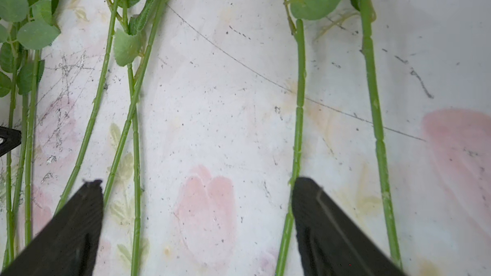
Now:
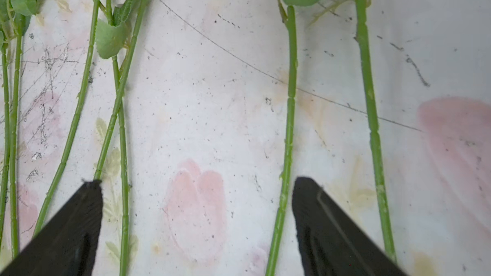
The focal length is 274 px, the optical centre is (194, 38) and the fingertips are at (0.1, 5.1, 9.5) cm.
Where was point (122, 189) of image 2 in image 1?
[135, 193]
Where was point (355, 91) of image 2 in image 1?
[361, 101]
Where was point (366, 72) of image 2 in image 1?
[372, 84]
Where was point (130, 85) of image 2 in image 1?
[144, 91]
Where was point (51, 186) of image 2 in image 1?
[65, 188]
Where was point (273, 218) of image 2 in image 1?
[282, 223]
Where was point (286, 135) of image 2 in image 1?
[294, 143]
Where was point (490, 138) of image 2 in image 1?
out of view
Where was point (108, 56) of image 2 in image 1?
[124, 63]
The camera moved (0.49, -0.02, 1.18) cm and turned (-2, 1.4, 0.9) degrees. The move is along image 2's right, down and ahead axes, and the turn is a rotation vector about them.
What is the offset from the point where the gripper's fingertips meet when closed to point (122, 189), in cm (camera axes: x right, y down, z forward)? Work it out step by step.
In image 1: (135, 193)
Lens distortion: small
With the camera's turn undone = (135, 193) rotated by (2, -1.4, -0.9) degrees = (131, 182)
Parallax in x = 131 - 122 = 9 px, too small to triangulate
Depth ≈ 23.4 cm
Right of the camera ≈ -6.2 cm
Down from the camera ≈ 12.1 cm
From the fingertips = (right, down, depth) - fingertips = (-6.2, 12.1, 23.4) - (0.1, 5.1, 9.5) = (-6.3, 7.0, 13.9) cm
Between the fingers? no
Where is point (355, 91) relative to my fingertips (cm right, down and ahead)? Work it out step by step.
In image 1: (361, 101)
Lens distortion: small
With the camera's turn undone = (361, 101) rotated by (2, -1.4, -0.9) degrees = (352, 88)
Parallax in x = 352 - 355 = -3 px, too small to triangulate
Depth ≈ 17.3 cm
Right of the camera ≈ 10.2 cm
Down from the camera ≈ 3.1 cm
From the fingertips = (right, down, depth) - fingertips = (10.2, 3.1, 17.3) - (0.1, 5.1, 9.5) = (10.1, -2.0, 7.8) cm
Between the fingers? no
